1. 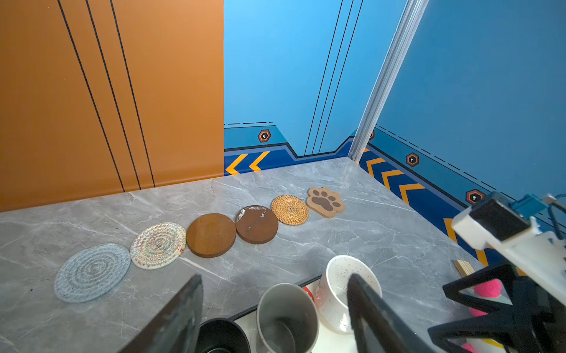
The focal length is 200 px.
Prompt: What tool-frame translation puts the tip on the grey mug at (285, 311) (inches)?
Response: Right by 0.7 inches, down by 9.3 inches, forward by 5.0 inches.

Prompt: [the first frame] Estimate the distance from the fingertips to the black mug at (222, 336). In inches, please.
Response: 9.9 inches.

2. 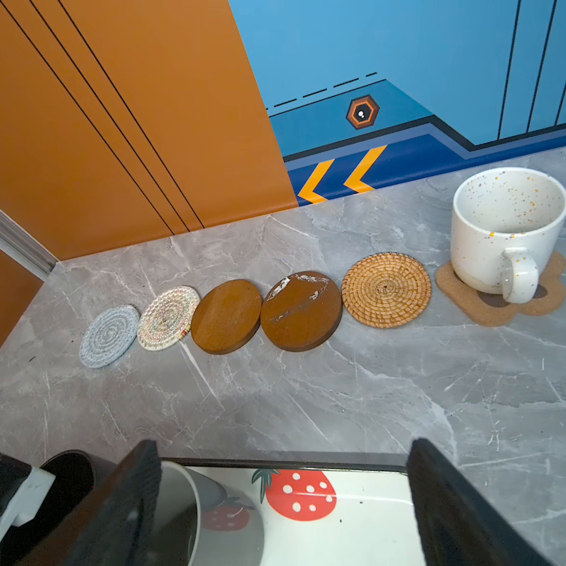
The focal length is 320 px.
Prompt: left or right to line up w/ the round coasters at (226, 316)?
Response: Left.

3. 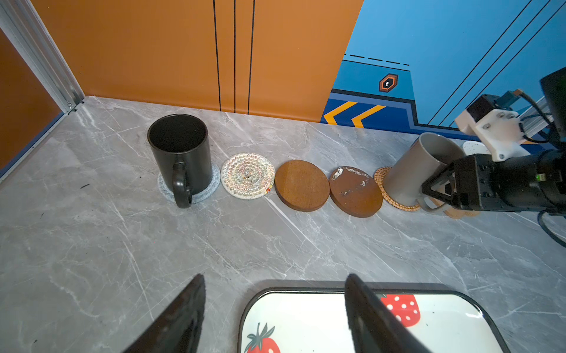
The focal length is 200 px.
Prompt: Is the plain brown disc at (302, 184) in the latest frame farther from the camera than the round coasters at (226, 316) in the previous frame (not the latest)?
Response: Nope.

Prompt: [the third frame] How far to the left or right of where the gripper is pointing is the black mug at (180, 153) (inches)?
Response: Left by 4.9 inches.

